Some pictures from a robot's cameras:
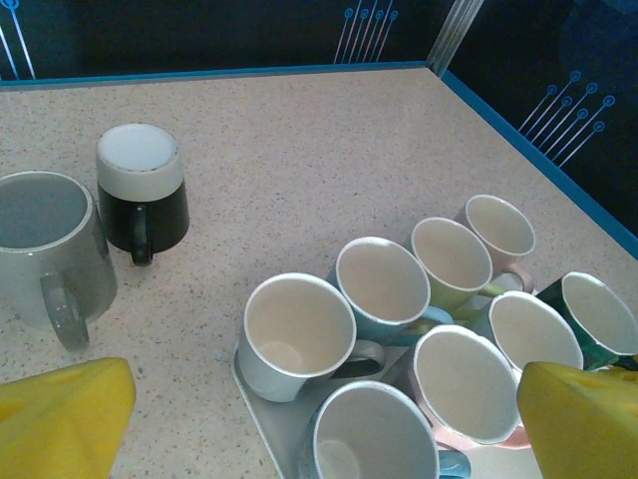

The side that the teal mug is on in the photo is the right.
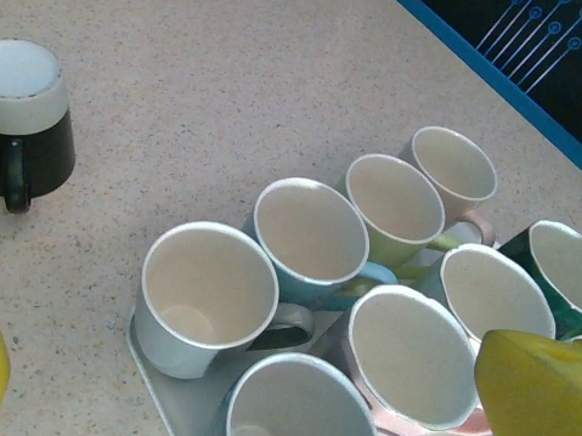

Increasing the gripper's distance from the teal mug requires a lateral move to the left.
